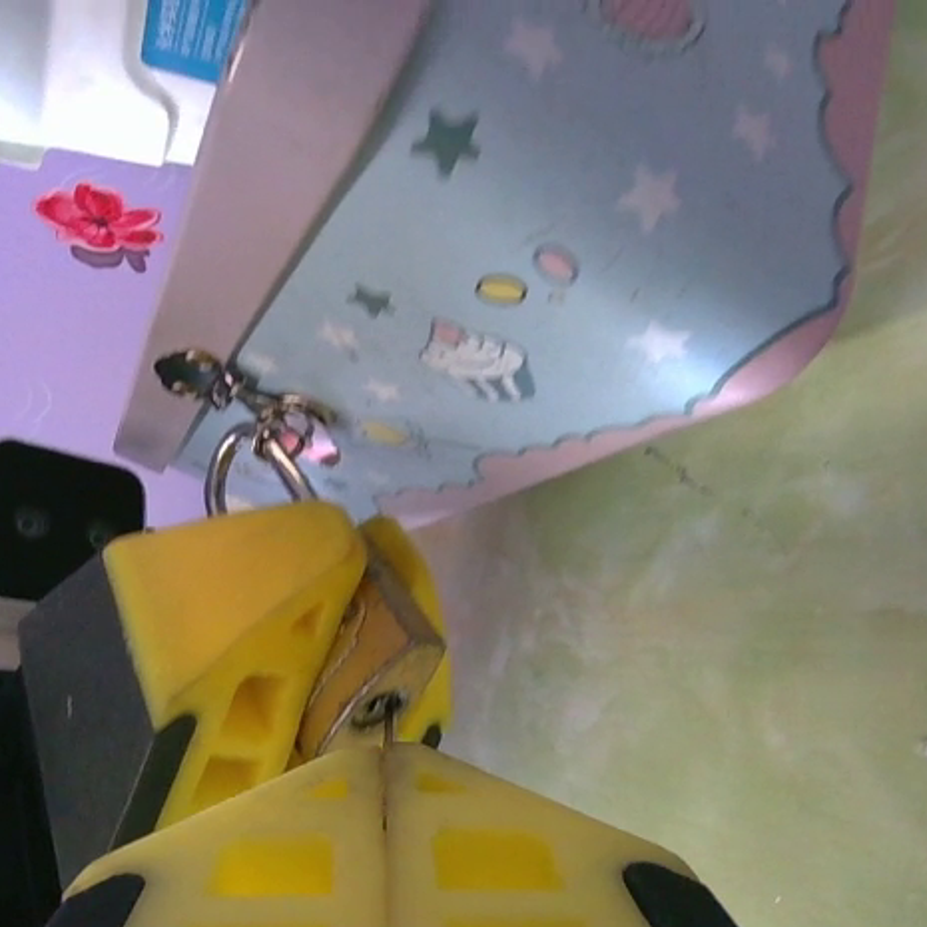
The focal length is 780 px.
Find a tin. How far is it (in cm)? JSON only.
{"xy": [622, 240], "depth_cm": 9.6}
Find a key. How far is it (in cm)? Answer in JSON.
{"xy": [385, 716], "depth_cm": 12.0}
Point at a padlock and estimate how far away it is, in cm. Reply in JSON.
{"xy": [373, 634], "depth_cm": 11.4}
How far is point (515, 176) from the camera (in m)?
0.092
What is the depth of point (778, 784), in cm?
12.7
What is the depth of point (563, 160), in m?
0.090
